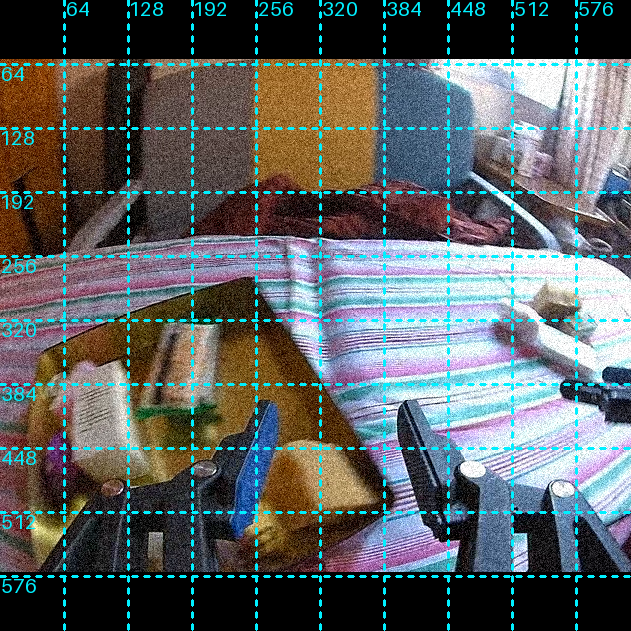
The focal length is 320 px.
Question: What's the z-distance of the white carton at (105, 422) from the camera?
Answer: Roughly 20.7 centimetres.

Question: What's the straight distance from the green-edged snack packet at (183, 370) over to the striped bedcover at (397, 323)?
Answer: It comes to 24.7 centimetres.

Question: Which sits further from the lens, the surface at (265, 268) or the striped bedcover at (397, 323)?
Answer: The surface at (265, 268), I'd say.

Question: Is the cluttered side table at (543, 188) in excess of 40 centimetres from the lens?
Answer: yes

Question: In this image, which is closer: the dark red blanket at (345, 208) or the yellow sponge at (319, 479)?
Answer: Looks like the yellow sponge.

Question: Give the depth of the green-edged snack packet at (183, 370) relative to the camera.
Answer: Somewhere near 26.9 centimetres.

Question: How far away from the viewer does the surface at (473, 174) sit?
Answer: Maybe 100.2 centimetres.

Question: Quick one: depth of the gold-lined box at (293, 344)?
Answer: The camera is 28.2 centimetres from the gold-lined box at (293, 344).

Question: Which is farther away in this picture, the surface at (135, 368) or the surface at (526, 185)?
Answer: The surface at (526, 185), by depth.

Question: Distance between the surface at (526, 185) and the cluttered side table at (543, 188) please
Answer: roughly 14.2 centimetres

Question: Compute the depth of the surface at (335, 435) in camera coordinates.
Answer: Estimated at 25.1 centimetres.

